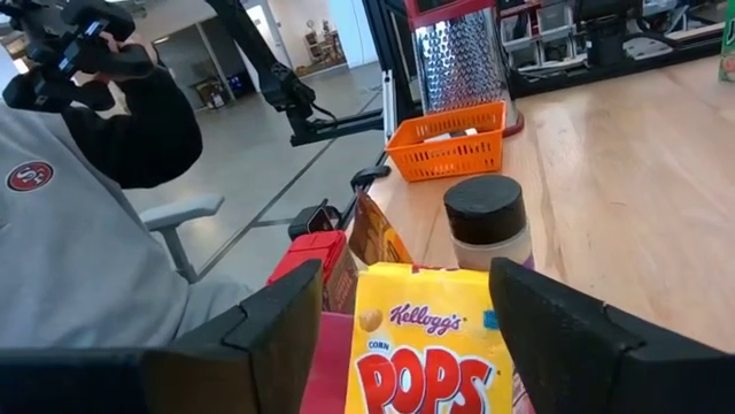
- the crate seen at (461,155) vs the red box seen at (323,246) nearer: red box
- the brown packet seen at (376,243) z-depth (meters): 0.21
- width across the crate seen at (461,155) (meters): 0.14
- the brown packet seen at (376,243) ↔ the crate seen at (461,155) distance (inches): 11
